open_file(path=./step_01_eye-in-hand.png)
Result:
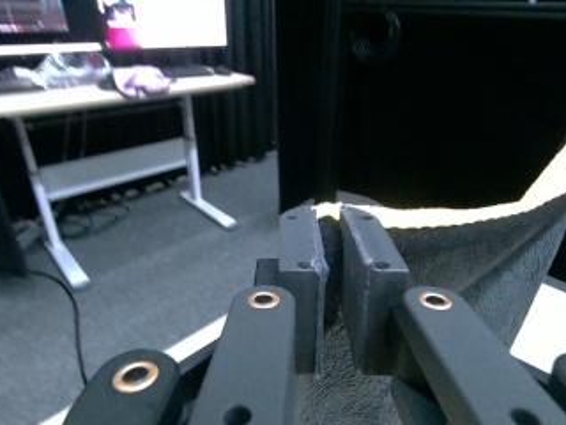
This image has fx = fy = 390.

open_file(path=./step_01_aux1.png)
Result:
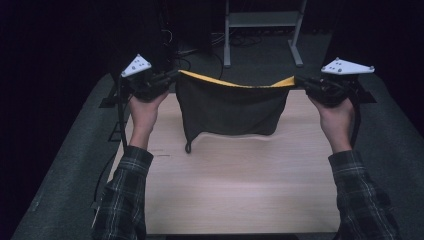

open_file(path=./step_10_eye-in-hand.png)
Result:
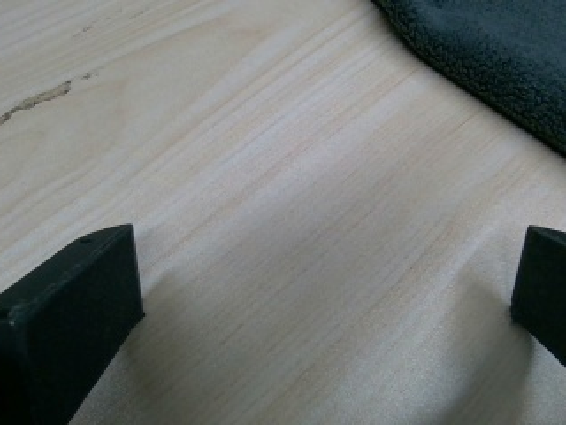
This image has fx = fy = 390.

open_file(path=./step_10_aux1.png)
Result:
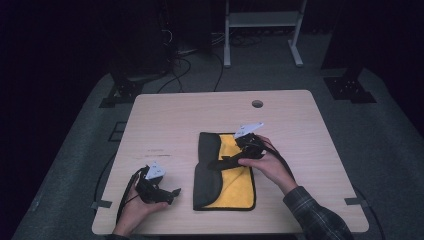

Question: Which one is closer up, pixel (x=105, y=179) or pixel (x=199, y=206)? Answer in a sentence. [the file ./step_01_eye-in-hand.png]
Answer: Between pixel (x=199, y=206) and pixel (x=105, y=179), the nearer to the camera turns out to be pixel (x=105, y=179).

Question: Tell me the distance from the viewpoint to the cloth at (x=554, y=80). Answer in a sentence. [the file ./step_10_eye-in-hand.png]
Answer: The depth at the cloth at (x=554, y=80) is 0.12 m.

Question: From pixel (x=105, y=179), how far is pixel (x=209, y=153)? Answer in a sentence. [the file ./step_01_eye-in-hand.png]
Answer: A string stretched from pixel (x=105, y=179) to pixel (x=209, y=153) would measure 0.92 m.

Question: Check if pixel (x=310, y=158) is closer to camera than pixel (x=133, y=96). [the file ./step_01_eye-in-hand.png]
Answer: nope

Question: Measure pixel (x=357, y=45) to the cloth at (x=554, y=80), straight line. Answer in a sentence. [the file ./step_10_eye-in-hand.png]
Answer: The real-world distance between pixel (x=357, y=45) and the cloth at (x=554, y=80) is approximately 0.06 m.

